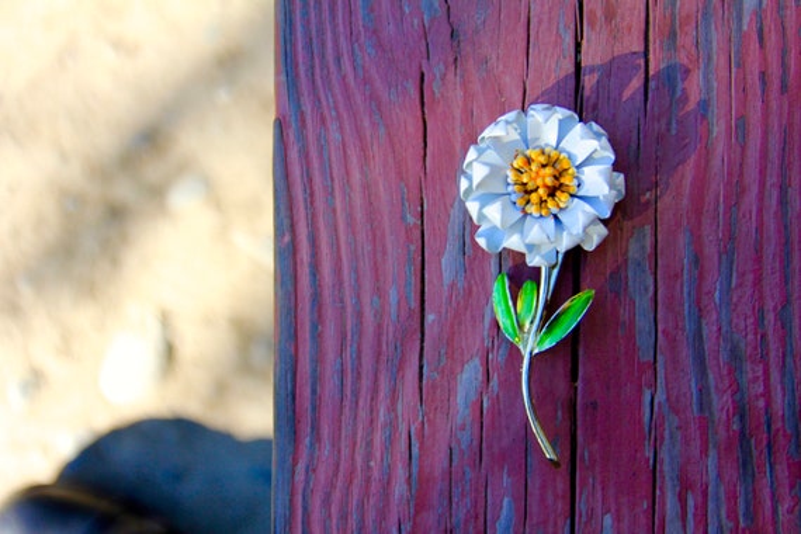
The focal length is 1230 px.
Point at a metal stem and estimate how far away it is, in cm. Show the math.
Pixel: (531, 352)
Edge pixels: (543, 267), (545, 456)
Size in pixels = sqrt((545 - 543)^2 + (456 - 267)^2) = 189 px
Physical size ≈ 4.1 cm
Depth = focal length * physical size / size in pixels = 1230 * 4.1 / 189 = 26.7 cm
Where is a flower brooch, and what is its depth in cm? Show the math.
Pixel: (538, 219)
Edge pixels: (541, 104), (544, 453)
Size in pixels = sqrt((544 - 541)^2 + (453 - 104)^2) = 349 px
Physical size ≈ 7.5 cm
Depth = focal length * physical size / size in pixels = 1230 * 7.5 / 349 = 26.4 cm
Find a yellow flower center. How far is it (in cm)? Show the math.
Pixel: (541, 181)
Edge pixels: (530, 149), (554, 212)
Size in pixels = sqrt((554 - 530)^2 + (212 - 149)^2) = 67 px
Physical size ≈ 1.4 cm
Depth = focal length * physical size / size in pixels = 1230 * 1.4 / 67 = 25.7 cm
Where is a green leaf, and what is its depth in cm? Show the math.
Pixel: (505, 308)
Edge pixels: (498, 276), (515, 343)
Size in pixels = sqrt((515 - 498)^2 + (343 - 276)^2) = 69 px
Physical size ≈ 1.5 cm
Depth = focal length * physical size / size in pixels = 1230 * 1.5 / 69 = 26.7 cm
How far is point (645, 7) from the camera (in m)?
0.28
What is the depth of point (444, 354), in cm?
27.7
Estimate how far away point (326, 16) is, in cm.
28.6
